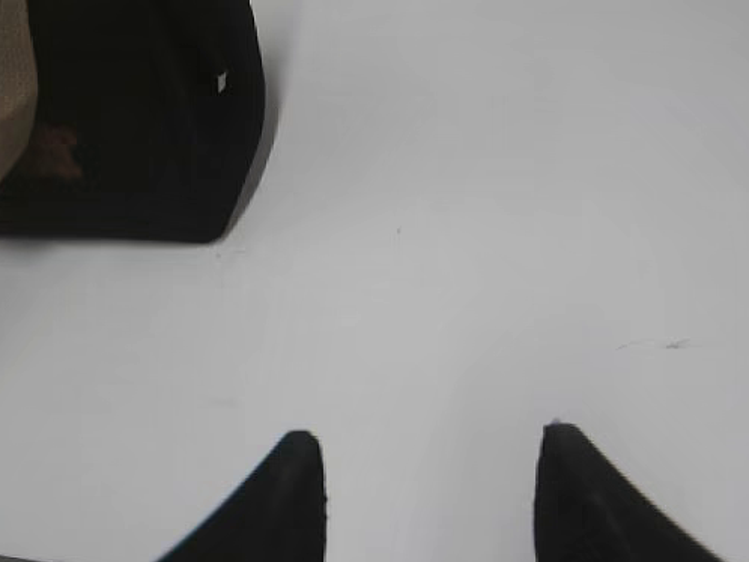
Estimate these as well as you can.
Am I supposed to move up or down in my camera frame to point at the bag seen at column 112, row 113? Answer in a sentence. I'd say up.
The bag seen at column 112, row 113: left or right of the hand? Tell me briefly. Left, that's it.
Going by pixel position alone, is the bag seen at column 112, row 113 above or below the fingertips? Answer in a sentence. In the image, the bag seen at column 112, row 113 is above the fingertips.
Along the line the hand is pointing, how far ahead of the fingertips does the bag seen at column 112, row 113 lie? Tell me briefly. 287 mm ahead.
